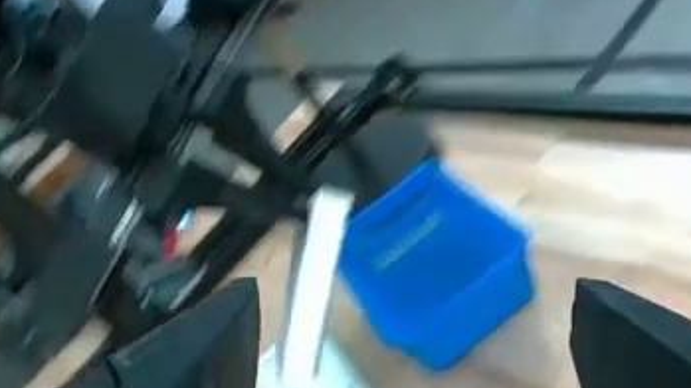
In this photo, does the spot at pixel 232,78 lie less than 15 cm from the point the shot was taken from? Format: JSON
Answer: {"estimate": false}
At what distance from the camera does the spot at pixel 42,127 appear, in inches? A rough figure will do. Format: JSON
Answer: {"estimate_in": 10}
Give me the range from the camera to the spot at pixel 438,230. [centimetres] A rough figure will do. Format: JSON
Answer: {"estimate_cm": 55}
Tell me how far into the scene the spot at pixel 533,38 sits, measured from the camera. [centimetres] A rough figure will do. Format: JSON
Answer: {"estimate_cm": 242}
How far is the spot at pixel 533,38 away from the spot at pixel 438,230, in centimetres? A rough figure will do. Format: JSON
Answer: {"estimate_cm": 207}
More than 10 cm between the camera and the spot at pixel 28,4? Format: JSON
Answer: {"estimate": true}
